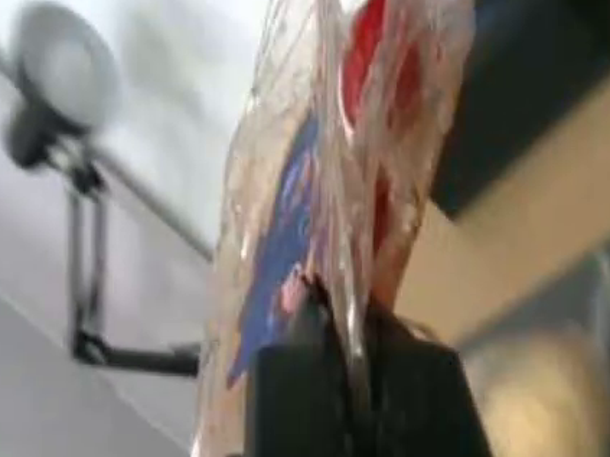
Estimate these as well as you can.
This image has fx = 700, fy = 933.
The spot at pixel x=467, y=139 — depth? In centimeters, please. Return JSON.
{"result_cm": 68.4}
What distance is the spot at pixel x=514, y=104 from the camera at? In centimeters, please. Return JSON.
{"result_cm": 64.9}
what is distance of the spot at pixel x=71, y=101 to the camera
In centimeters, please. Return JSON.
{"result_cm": 77.8}
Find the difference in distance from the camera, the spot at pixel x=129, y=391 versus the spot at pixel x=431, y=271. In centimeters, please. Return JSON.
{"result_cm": 63.0}
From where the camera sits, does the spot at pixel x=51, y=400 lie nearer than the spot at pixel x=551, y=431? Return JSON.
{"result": false}
